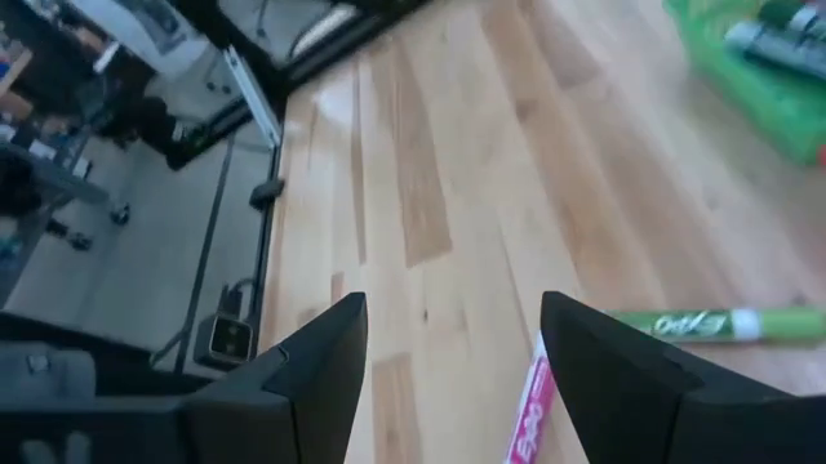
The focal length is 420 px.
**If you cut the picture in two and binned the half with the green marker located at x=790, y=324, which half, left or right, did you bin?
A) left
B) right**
B

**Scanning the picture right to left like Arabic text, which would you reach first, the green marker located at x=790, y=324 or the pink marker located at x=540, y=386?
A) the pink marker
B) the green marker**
B

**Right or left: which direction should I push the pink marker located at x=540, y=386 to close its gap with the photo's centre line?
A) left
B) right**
A

